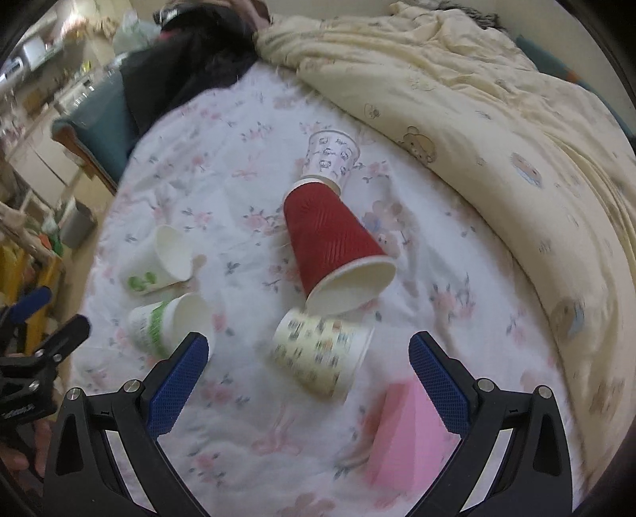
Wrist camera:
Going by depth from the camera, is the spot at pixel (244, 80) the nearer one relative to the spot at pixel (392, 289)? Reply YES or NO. NO.
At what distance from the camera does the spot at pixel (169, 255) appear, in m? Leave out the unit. 0.244
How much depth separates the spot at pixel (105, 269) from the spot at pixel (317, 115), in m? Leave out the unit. 0.100
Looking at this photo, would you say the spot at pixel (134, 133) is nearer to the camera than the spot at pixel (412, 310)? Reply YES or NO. NO.
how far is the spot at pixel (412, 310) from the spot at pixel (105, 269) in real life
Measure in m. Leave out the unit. 0.426
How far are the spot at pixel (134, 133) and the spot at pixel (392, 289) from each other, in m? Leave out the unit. 0.596
